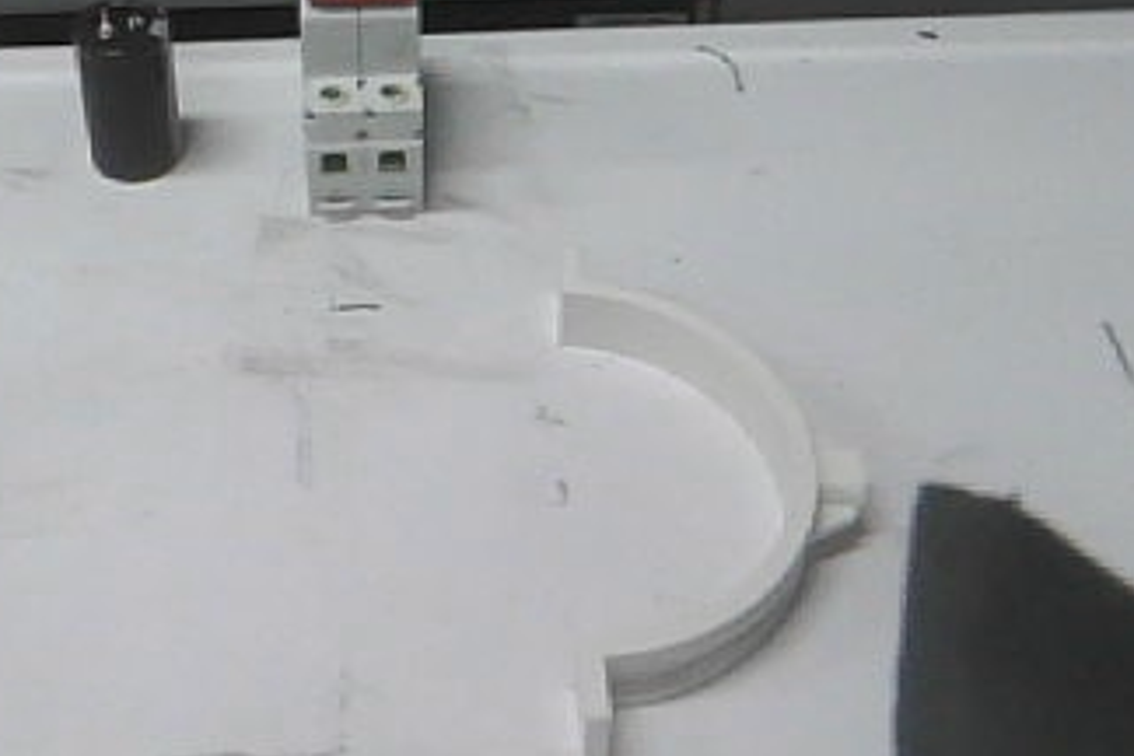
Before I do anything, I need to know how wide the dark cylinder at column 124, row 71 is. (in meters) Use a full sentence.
The physical width of the dark cylinder at column 124, row 71 comes out to 0.03 m.
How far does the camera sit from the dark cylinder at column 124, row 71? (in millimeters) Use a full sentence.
In camera coordinates, the dark cylinder at column 124, row 71 has a depth of 515 mm.
